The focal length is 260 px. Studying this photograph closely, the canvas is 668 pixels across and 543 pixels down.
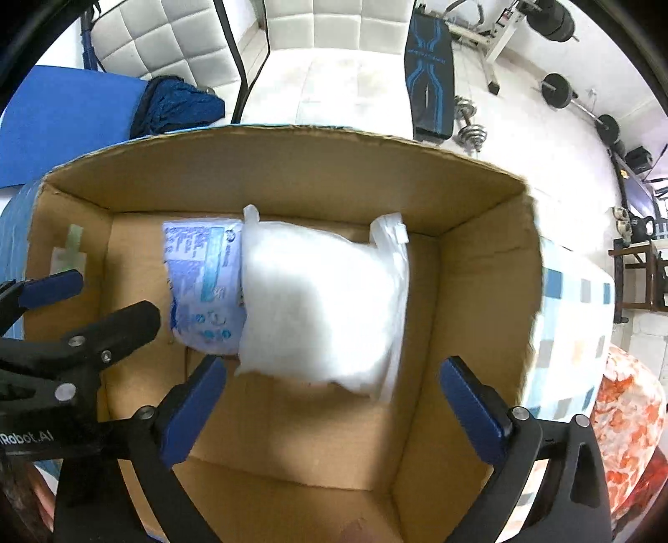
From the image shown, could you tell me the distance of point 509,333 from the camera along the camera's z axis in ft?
0.335

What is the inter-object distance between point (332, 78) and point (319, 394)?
707 mm

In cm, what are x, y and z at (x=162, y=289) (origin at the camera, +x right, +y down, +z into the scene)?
(-14.9, 0.4, 19.2)

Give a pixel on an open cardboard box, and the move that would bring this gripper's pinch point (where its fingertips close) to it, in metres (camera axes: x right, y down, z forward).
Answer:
[292,167], offset (-0.020, -0.093, -0.014)

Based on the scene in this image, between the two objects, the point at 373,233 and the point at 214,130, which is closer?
the point at 214,130

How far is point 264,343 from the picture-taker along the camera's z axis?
13.4 cm

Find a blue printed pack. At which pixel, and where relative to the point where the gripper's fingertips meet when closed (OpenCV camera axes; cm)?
(203, 280), offset (-8.4, -3.9, 2.3)

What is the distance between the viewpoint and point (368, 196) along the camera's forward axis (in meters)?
0.138

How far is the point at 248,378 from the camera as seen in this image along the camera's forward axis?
19.2 cm

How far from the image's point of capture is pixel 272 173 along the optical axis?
0.123 metres

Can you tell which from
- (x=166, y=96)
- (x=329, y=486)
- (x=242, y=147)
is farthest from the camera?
(x=166, y=96)

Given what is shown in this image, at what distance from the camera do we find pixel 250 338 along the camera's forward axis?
139mm

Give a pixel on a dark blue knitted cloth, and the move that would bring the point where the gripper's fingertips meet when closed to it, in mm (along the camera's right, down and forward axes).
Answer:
[180,105], offset (-387, -493, 322)

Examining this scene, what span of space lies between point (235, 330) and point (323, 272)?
0.079 metres

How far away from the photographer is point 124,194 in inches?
5.74

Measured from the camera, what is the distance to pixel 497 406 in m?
0.068

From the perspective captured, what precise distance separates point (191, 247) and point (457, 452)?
21.3cm

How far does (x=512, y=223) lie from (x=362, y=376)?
0.383ft

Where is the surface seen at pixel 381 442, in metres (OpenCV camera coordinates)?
(0.043, 0.137, 0.189)

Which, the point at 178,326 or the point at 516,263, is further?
the point at 178,326
